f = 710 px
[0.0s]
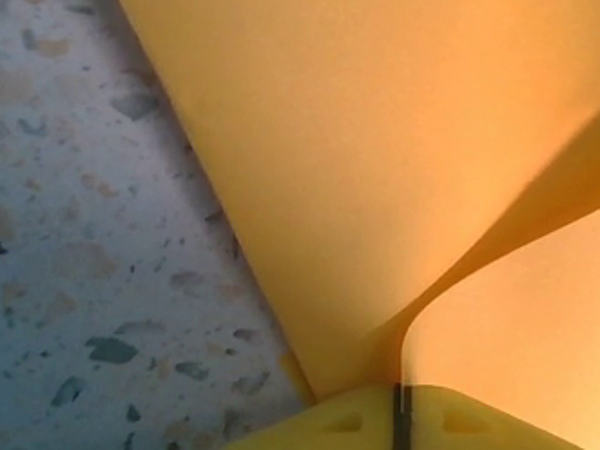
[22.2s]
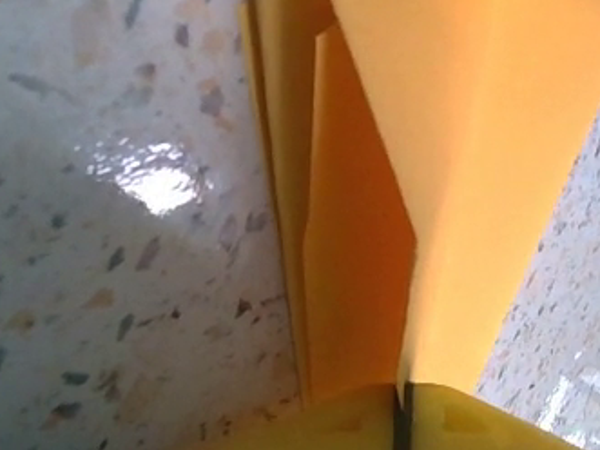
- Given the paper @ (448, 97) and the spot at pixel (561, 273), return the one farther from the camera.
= spot at pixel (561, 273)
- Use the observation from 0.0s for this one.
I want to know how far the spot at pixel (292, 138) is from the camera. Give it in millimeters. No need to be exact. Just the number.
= 80
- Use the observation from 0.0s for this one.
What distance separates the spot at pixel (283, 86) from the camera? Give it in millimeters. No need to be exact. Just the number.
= 78
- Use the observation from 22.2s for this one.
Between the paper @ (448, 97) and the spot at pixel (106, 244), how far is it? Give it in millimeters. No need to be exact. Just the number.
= 46
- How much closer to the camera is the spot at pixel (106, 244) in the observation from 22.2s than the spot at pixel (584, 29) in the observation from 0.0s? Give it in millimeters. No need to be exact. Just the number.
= 28
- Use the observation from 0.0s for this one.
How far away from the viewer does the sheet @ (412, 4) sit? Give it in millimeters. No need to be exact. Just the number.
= 81
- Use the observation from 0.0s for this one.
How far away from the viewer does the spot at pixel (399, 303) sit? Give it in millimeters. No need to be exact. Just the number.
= 91
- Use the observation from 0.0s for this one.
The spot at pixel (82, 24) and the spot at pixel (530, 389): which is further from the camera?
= spot at pixel (530, 389)
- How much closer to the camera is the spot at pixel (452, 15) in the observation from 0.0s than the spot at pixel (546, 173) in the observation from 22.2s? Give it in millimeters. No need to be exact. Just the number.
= 41
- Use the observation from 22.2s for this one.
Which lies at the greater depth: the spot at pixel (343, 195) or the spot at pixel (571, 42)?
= spot at pixel (571, 42)
